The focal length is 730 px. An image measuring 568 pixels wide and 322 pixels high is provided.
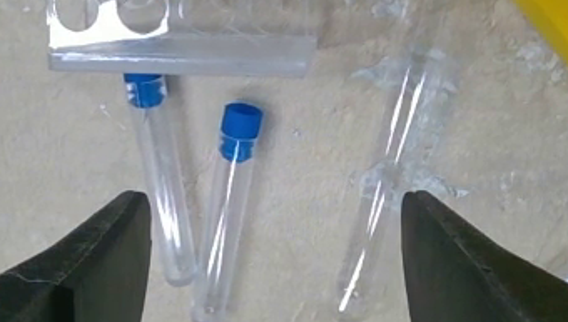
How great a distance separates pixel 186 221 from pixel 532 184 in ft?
0.39

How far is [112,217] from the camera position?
126 mm

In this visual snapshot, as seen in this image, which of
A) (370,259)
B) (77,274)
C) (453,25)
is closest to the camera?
(77,274)

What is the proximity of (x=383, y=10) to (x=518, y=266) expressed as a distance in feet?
0.45

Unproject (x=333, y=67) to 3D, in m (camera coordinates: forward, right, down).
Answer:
(0.233, 0.016, -0.030)

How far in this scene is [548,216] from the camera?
24.1cm

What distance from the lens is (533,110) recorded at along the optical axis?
229 millimetres

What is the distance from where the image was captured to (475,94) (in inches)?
9.06

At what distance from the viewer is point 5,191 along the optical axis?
10.40 inches

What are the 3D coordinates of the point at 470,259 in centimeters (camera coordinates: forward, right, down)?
(10.5, 2.7, 1.4)

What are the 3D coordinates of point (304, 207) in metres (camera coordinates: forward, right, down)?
(0.251, 0.007, 0.016)

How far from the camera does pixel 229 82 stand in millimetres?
239

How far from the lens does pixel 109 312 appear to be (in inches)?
4.48

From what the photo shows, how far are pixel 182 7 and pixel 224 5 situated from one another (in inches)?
0.54

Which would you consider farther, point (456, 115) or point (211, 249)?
point (211, 249)

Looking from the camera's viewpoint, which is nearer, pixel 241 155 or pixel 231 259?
pixel 241 155

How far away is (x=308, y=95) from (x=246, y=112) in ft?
0.07

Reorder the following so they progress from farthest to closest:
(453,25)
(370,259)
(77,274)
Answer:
(370,259) → (453,25) → (77,274)

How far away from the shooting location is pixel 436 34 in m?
0.23

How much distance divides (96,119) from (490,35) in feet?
0.44

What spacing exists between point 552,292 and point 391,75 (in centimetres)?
14.5

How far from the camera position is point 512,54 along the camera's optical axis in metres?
0.22

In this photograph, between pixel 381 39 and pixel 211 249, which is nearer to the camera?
pixel 381 39
